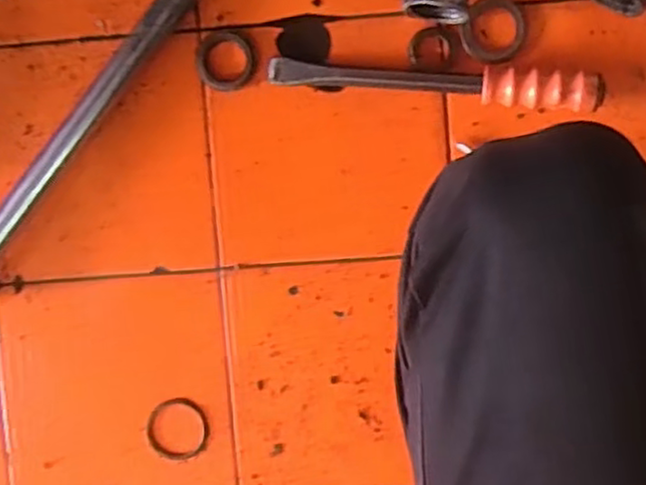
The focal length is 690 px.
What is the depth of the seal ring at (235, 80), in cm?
57.4
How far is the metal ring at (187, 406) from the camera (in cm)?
59.5
